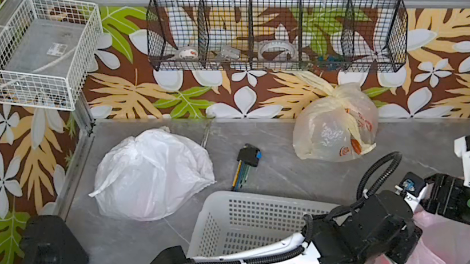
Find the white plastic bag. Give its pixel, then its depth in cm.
(172, 171), 96.6 cm
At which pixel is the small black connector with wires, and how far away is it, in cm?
(248, 158), 112.4 cm
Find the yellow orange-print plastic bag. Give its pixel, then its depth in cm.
(339, 126), 106.8 cm
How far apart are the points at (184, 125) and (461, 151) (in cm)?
78.1
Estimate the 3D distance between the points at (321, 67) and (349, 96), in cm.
18.7
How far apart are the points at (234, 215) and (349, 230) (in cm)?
41.1
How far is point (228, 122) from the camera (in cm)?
125.4
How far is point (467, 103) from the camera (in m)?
1.225
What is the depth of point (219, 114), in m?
1.253
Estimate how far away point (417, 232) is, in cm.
68.2
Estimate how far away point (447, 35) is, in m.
1.051
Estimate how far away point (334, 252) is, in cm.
59.2
